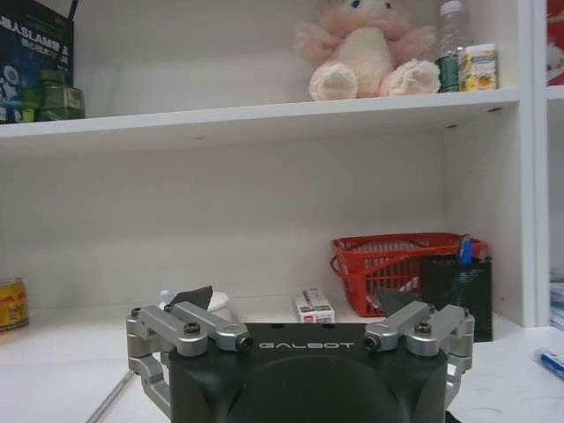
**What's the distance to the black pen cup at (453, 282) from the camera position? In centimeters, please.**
46.3

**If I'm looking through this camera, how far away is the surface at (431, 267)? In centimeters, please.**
48.5

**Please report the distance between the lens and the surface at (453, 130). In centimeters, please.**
67.2

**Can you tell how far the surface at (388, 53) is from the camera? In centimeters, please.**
59.1

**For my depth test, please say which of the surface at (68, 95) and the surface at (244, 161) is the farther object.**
surface at (244, 161)

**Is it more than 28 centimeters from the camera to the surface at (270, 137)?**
Yes

